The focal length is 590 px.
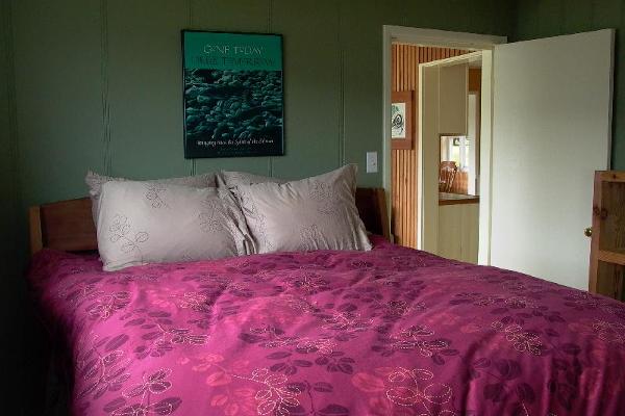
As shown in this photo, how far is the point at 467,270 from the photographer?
6.87 ft

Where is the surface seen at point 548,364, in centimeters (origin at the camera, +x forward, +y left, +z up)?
(125, -50, -33)

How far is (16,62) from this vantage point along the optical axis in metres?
2.58

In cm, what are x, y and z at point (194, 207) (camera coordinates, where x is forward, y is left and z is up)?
(248, 50, 0)

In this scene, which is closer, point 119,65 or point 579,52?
point 119,65

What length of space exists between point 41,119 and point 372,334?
1.99 metres

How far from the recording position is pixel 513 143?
3660mm

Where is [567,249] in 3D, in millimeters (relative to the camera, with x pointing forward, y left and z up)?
(3404, -1471, -238)

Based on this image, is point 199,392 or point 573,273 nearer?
point 199,392

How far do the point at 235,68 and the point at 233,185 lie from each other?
0.62 metres

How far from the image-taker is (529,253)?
3.61 metres

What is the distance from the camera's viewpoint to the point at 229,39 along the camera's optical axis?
296cm

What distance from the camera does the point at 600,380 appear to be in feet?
4.11

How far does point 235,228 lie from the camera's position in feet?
8.39

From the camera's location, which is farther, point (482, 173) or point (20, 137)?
point (482, 173)

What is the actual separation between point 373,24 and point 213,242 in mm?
1670

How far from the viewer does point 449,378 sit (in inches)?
45.8

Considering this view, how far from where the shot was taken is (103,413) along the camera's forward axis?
1.12 metres

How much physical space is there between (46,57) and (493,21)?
263 centimetres

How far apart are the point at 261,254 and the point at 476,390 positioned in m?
1.40

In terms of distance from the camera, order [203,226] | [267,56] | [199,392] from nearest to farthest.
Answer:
[199,392] < [203,226] < [267,56]

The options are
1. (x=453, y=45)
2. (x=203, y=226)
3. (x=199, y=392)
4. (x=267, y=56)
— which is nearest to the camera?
(x=199, y=392)

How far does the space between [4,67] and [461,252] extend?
12.4 ft
